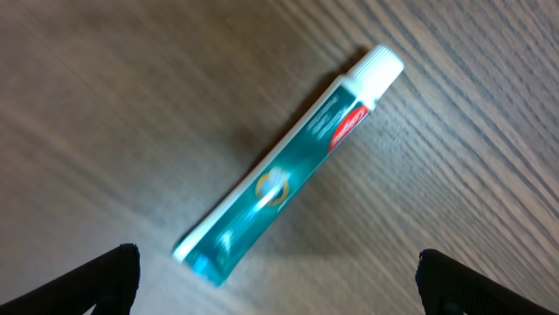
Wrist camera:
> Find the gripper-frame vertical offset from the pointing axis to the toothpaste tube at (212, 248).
down 3.5 cm
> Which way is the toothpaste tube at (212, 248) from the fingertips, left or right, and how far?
left 3.5 cm
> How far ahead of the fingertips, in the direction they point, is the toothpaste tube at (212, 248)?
around 4.1 cm
